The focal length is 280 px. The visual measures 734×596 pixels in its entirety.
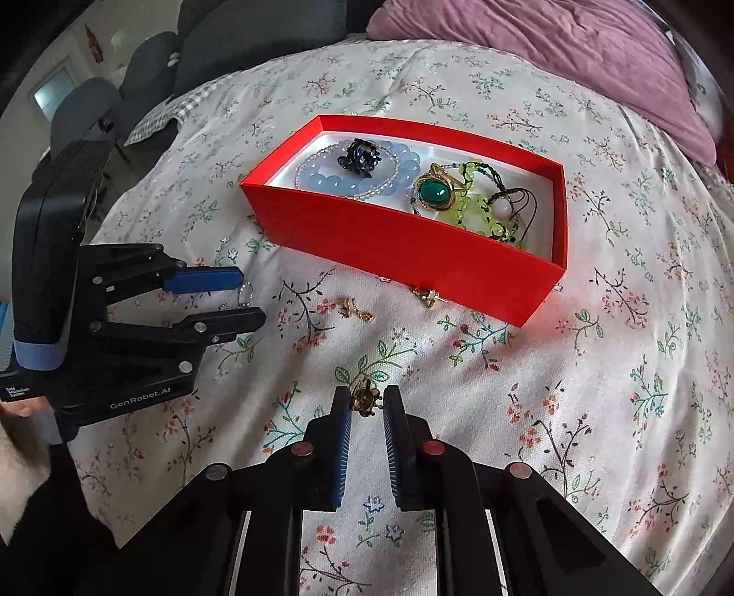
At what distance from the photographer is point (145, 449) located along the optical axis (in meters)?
0.134

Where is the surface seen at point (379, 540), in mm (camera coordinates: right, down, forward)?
(5, 106, 108)

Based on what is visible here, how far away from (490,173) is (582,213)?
0.098 metres

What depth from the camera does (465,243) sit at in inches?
4.43

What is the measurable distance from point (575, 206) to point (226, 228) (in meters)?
0.284

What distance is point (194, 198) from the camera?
0.768 ft

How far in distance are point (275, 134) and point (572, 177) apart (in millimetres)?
310

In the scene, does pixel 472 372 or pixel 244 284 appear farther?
pixel 244 284

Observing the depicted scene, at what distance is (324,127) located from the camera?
180mm

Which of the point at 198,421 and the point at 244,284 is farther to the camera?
the point at 244,284

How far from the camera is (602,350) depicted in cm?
12.3

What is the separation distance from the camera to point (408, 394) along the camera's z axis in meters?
0.139

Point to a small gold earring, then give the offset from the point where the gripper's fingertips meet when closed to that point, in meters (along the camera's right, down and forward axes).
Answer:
(365,400), offset (-0.003, 0.003, 0.011)

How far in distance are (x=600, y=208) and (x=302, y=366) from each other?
263 mm

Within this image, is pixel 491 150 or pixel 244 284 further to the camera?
pixel 244 284

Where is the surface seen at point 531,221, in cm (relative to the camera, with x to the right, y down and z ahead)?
(8.6, -5.4, 12.6)

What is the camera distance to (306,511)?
0.388 ft

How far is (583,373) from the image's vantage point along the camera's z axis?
0.399 feet
